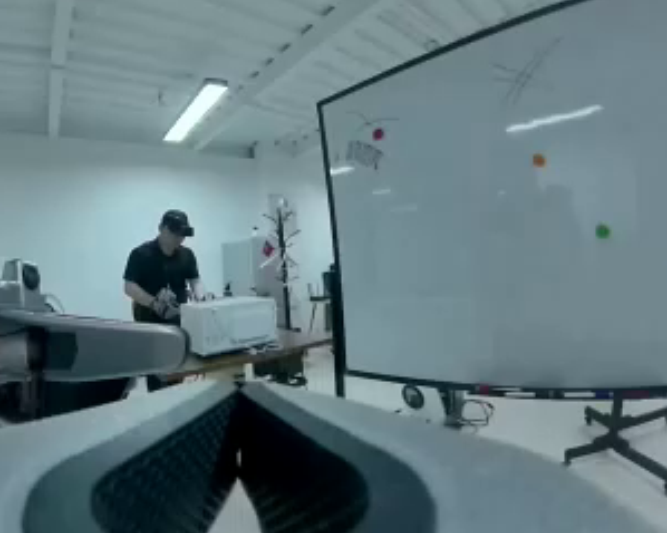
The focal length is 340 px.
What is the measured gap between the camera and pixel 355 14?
6.365 ft

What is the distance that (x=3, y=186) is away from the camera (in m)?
2.364

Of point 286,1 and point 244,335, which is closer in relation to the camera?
point 244,335

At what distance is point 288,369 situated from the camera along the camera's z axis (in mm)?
3502

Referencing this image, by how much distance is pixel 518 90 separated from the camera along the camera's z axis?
745 millimetres

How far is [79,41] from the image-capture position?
1.683 metres

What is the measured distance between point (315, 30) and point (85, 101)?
94.57 inches

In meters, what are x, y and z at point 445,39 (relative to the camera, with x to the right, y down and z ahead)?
(1.055, -1.876, 2.542)

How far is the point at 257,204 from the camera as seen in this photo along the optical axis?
14.723ft

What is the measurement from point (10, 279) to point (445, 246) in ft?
2.925

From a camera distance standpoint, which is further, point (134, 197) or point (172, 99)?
point (134, 197)

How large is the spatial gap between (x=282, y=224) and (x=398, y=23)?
2.187 m

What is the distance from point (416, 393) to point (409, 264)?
163.5 cm

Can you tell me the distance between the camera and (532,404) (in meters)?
2.399

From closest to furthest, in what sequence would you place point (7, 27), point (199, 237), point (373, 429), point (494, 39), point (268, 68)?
1. point (373, 429)
2. point (494, 39)
3. point (7, 27)
4. point (268, 68)
5. point (199, 237)

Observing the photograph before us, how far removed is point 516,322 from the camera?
2.638 feet

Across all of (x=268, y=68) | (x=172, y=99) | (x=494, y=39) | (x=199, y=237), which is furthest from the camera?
(x=199, y=237)

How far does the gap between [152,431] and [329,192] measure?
3.440 feet

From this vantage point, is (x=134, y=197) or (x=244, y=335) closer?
(x=244, y=335)

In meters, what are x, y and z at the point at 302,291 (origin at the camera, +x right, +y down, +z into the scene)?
(-0.357, 0.293, 3.990)

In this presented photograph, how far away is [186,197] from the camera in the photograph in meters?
3.798

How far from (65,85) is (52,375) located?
11.406 feet

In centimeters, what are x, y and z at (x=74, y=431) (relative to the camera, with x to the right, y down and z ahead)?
(-5.6, 4.1, 6.1)
